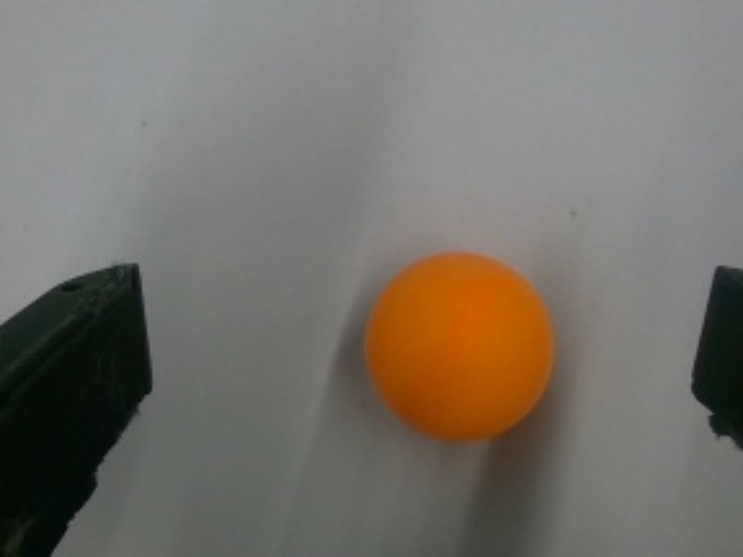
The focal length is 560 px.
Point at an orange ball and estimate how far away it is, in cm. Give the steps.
Pixel: (460, 331)
Edges: (367, 346), (553, 346)
Size in pixels = 553 - 367 = 186 px
True size ≈ 3.9 cm
Depth = focal length × true size / size in pixels = 560 × 3.9 / 186 = 11.7 cm
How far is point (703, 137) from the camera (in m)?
0.15
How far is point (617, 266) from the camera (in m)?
0.14
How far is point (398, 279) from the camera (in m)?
0.12
